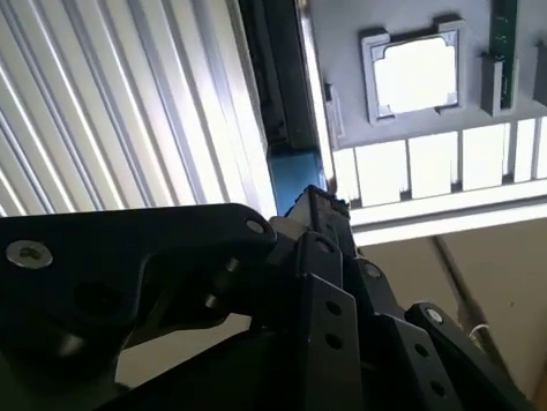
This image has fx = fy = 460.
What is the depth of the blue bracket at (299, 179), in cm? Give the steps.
Physical size ≈ 2.0 cm
Endpoints: (272, 184), (324, 176)
Size in pixels = √((324 − 272)² + (184 − 176)²) = 53 px
Distance = focal length × physical size / size in pixels = 460 × 2.0 / 53 = 17.4 cm
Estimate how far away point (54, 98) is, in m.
0.32
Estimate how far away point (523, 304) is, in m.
1.20
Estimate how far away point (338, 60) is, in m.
0.29
